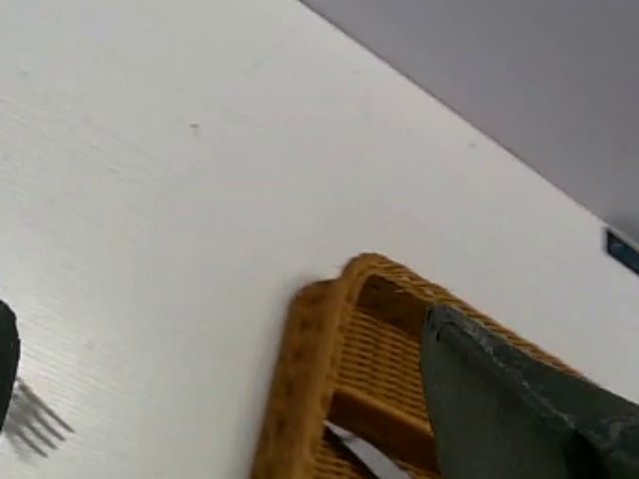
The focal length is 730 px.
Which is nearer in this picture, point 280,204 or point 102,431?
point 102,431

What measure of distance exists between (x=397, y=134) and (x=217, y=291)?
0.245 m

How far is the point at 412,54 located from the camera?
25.99 inches

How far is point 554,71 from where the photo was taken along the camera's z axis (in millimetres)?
652

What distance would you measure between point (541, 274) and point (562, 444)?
665 millimetres

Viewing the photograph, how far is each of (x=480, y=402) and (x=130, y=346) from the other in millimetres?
365

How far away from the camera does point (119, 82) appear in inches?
19.39

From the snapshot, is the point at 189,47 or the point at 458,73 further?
the point at 458,73

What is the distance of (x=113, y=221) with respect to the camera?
0.461 metres

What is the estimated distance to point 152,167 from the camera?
19.31 inches

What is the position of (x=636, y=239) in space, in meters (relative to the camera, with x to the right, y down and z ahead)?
(0.349, 0.000, 0.845)

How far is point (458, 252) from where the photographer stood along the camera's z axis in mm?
660

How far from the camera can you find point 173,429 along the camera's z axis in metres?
0.449

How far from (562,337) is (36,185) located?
1.668 ft

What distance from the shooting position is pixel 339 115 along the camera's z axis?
2.017 ft

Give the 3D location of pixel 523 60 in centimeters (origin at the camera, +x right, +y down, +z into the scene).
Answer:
(17.4, -15.5, 64.7)

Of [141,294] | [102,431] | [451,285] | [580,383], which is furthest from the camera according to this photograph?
[451,285]

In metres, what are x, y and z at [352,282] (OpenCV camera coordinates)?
(0.021, 0.028, 0.490)

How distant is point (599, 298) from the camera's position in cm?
77.2

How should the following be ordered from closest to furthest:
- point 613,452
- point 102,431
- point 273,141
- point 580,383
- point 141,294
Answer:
point 613,452 → point 580,383 → point 102,431 → point 141,294 → point 273,141

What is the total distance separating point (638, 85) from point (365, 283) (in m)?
0.318

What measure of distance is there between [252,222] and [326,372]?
5.16 inches

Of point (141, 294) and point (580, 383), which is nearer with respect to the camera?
point (580, 383)
